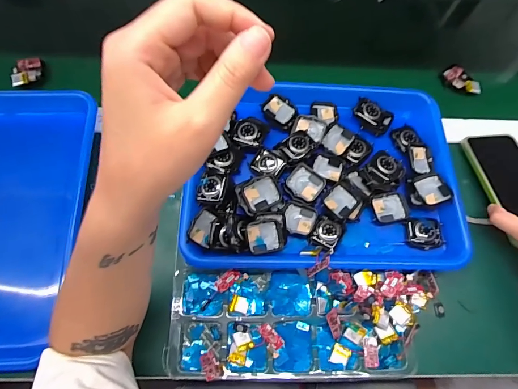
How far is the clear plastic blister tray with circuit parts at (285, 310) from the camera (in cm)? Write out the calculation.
Edges: (173, 286), (436, 303)
Real span ≈ 29.1 cm
Span in pixels = √((436 - 173)² + (303 - 286)²) = 264 px
Focal length ≈ 340 px
Depth = focal length × real span / span in pixels = 340 × 29.1 / 264 = 37.5 cm
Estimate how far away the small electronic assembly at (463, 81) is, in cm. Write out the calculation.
Edges: (447, 67), (478, 94)
Real span ≈ 6.2 cm
Span in pixels = √((478 - 447)² + (94 - 67)²) = 41 px
Depth = focal length × real span / span in pixels = 340 × 6.2 / 41 = 51.4 cm
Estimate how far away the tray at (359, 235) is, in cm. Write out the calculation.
Edges: (181, 195), (462, 199)
Real span ≈ 34.9 cm
Span in pixels = √((462 - 181)² + (199 - 195)²) = 281 px
Depth = focal length × real span / span in pixels = 340 × 34.9 / 281 = 42.2 cm
